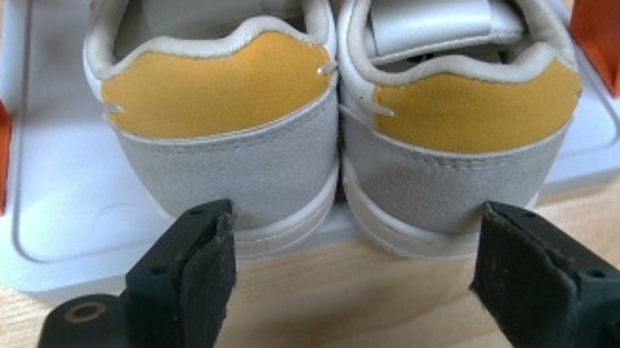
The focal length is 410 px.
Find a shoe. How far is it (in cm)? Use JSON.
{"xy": [210, 52], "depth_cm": 7.3}
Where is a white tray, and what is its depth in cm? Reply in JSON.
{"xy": [78, 229], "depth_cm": 13.8}
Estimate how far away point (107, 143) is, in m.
0.153
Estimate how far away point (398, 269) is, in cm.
14.5
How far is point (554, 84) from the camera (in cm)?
7.9
